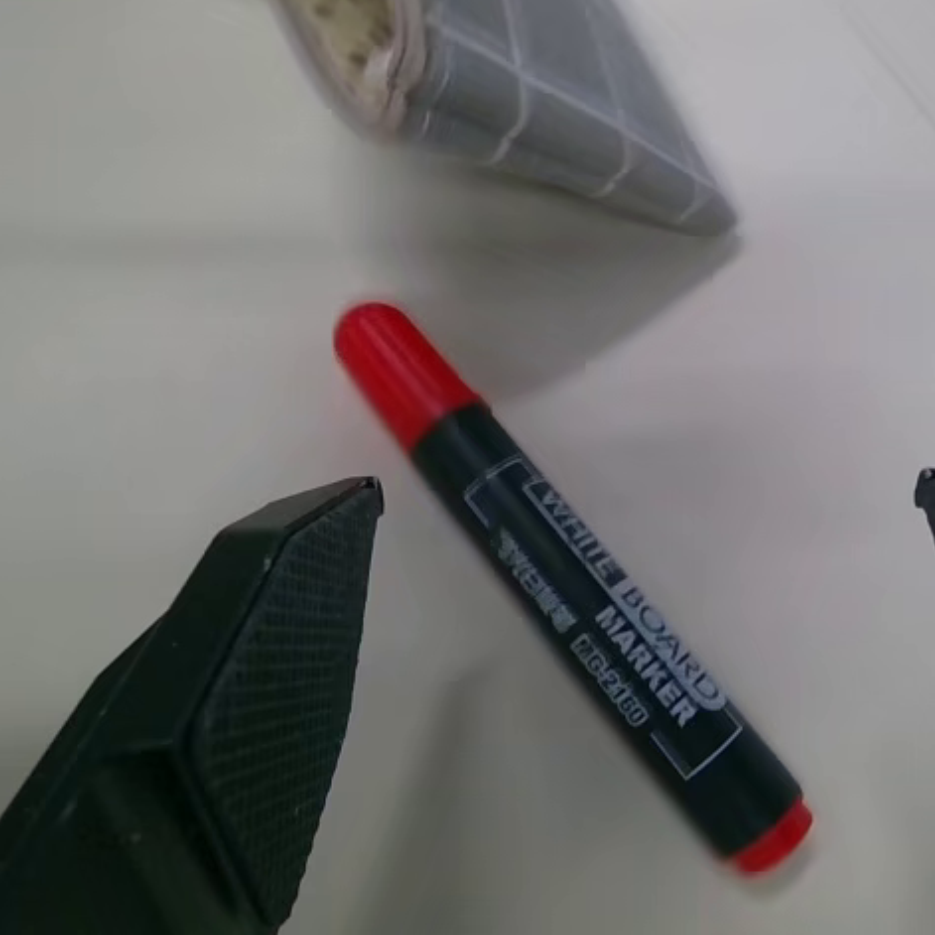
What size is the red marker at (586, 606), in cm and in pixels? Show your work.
Actual span ≈ 12.3 cm
Opposite edges: (348, 310), (787, 856)
Apparent span = sqrt((787 - 348)^2 + (856 - 310)^2) = 701 px
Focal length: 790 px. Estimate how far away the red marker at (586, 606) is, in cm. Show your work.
Distance = focal length * actual span / apparent span = 790 * 12.3 / 701 = 13.9 cm
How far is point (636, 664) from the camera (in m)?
0.129
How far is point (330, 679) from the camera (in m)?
0.082
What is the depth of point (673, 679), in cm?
12.9
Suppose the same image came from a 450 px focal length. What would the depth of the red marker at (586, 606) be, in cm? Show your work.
Distance = focal length * actual span / apparent span = 450 * 12.3 / 701 = 7.9 cm
